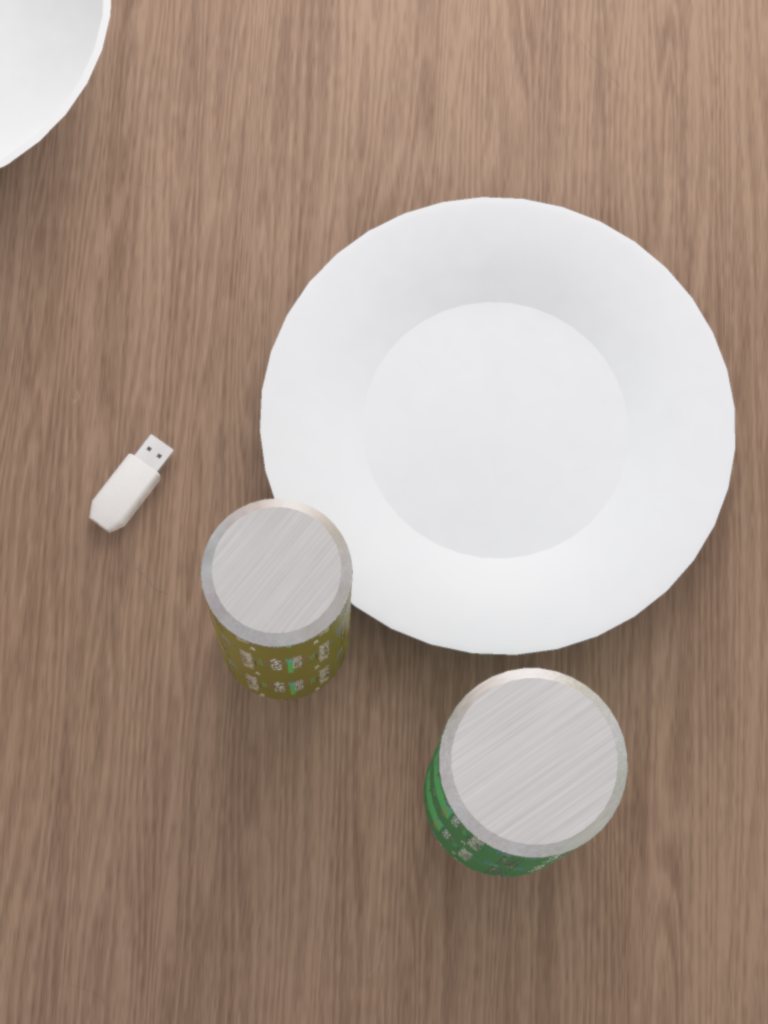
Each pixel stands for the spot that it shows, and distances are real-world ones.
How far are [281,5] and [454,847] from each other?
0.39 meters

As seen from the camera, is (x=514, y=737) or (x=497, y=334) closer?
(x=514, y=737)

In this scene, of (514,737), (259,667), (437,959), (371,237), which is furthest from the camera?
(371,237)

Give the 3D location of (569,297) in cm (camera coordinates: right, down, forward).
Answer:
(8.0, -9.2, 85.1)

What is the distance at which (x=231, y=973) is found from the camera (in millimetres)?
787

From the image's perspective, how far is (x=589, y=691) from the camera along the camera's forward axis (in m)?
0.70

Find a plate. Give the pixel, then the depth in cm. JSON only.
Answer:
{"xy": [501, 423], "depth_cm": 84.0}

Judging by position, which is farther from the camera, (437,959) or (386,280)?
(386,280)

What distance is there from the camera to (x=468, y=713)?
0.69 metres

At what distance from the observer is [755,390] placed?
851mm

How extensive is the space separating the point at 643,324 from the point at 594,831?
0.25 m

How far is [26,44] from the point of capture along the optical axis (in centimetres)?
87.4

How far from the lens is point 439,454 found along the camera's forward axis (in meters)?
0.84

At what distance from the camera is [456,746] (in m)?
0.69

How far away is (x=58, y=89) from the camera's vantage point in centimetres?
85.1

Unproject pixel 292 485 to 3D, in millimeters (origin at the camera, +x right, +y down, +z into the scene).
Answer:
(-38, -11, 819)

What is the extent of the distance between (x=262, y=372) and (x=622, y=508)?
0.536 ft

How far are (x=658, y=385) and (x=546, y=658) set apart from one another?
12.6 cm
